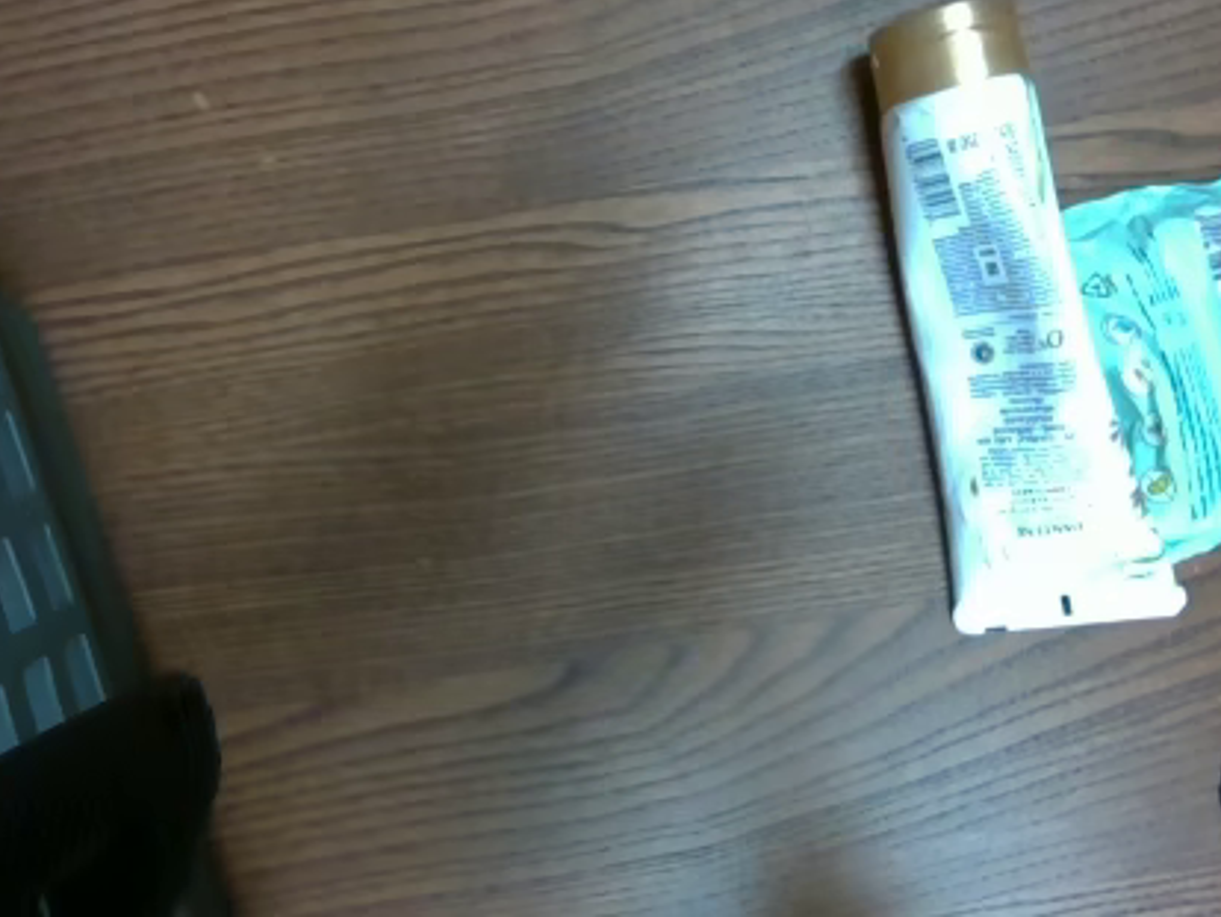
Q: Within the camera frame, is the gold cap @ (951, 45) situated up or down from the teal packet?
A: up
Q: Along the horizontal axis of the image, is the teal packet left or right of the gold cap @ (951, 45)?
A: right
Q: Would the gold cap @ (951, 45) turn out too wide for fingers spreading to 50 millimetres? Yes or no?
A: No
